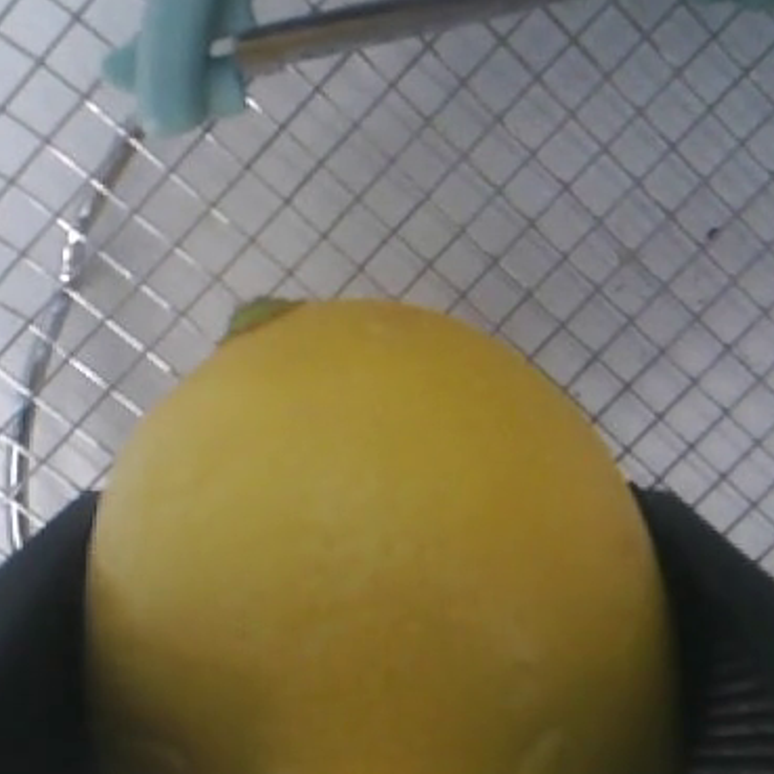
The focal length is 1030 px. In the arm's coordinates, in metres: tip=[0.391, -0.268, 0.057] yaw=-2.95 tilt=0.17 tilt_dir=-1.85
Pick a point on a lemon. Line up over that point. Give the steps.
Lemon: pixel (376, 567)
Spot straight below the gripper: (377, 563)
Gap right in the image ≈ -0.004 m
Gap up in the image ≈ 0.018 m
Image right, in the arm's axes = (cos(yaw), sin(yaw)) = (cos(-2.95), sin(-2.95)) = (-0.982, -0.190)
Image up, in the arm's axes = (-sin(yaw), cos(yaw)) = (0.190, -0.982)
Move = gap right × image right + gap up × image up = -0.004 × (-0.982, -0.190) + 0.018 × (0.190, -0.982) = (0.007, -0.017) m
New position = tip + move = (0.391, -0.268) + (0.007, -0.017) = (0.398, -0.285) m
Distance to move = √(0.007² + (-0.017)²) = 0.018 m
Lined up before the move (within 0.02 m)? 0.018 < 0.02, so yes
